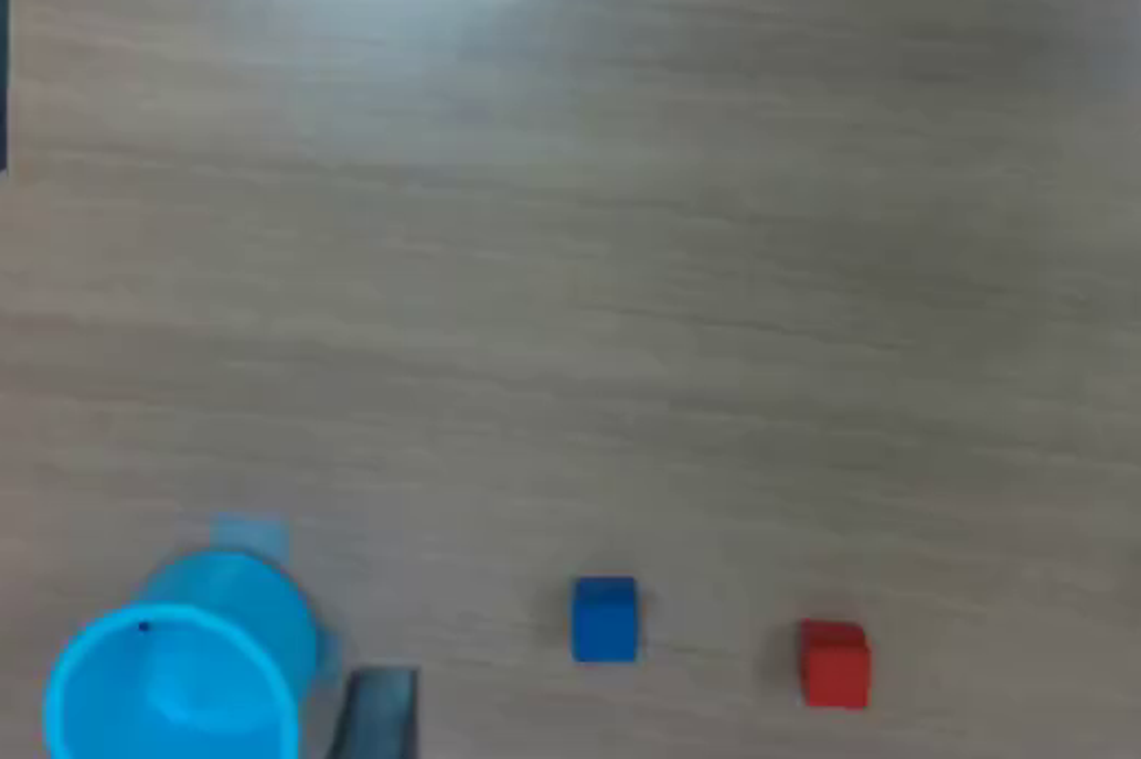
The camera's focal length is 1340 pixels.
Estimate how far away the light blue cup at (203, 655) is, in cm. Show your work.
Real size ≈ 10.5 cm
Edge pixels: (62, 655), (318, 655)
Size in pixels = 318 - 62 = 256 px
Depth = focal length · real size / size in pixels = 1340 · 10.5 / 256 = 55.0 cm
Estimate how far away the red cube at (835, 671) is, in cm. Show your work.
Real size ≈ 3.3 cm
Edge pixels: (835, 623), (835, 707)
Size in pixels = 707 - 623 = 84 px
Depth = focal length · real size / size in pixels = 1340 · 3.3 / 84 = 52.6 cm
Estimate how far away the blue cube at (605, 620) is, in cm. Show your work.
Real size ≈ 3.3 cm
Edge pixels: (605, 579), (605, 660)
Size in pixels = 660 - 579 = 81 px
Depth = focal length · real size / size in pixels = 1340 · 3.3 / 81 = 54.6 cm
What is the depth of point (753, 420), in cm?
56.0
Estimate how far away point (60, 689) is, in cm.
51.6
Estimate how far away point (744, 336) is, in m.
0.55
